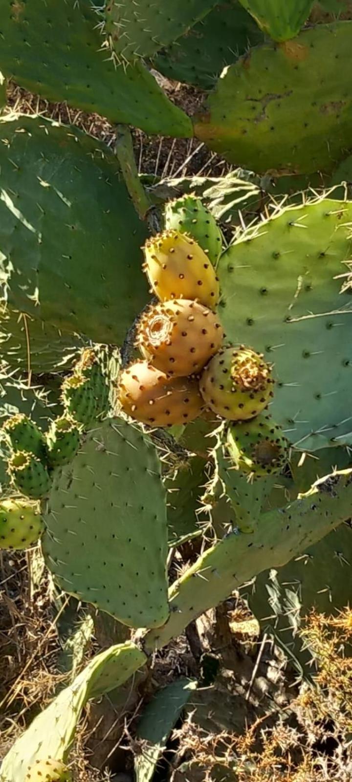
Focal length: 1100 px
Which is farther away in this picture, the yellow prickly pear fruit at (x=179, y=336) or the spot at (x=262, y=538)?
spot at (x=262, y=538)

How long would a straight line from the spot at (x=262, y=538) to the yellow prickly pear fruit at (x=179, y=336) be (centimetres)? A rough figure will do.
28

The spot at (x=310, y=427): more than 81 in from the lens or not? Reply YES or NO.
NO

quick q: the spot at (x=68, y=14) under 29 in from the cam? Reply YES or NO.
NO

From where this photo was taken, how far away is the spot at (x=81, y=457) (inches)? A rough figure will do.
37

